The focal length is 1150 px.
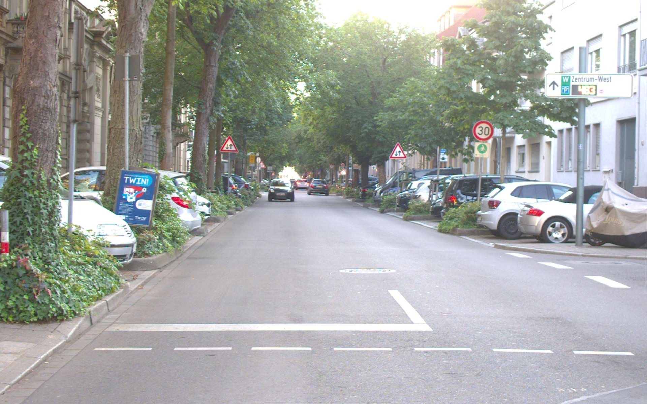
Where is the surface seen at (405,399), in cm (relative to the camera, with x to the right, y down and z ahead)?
(57, 136, 785)

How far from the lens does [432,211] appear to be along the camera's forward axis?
4298cm

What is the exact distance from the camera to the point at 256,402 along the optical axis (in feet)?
25.8

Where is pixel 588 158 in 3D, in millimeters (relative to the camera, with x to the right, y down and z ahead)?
(10547, -1555, 45529)

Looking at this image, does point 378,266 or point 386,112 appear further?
point 386,112

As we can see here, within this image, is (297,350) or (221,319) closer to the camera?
(297,350)

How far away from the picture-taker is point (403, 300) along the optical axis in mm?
13636

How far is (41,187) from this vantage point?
1194 cm

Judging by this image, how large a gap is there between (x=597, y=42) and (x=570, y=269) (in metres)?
27.6

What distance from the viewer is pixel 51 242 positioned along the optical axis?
473 inches

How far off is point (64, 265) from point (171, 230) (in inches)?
277

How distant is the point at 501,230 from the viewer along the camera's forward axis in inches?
1127

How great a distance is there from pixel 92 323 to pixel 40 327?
60cm

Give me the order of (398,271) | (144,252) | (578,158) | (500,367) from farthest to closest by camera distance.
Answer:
(578,158)
(398,271)
(144,252)
(500,367)

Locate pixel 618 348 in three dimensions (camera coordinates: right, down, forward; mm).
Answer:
(2677, 1351, 10389)

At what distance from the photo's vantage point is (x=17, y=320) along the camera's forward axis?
10.7 meters

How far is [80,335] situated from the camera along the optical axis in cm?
1058

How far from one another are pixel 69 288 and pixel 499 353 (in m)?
4.20

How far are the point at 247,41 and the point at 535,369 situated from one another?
120ft

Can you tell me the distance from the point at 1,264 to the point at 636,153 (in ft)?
104

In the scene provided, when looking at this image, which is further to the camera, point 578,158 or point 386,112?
point 386,112

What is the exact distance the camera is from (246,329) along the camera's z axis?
11171mm

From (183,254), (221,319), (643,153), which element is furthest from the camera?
(643,153)
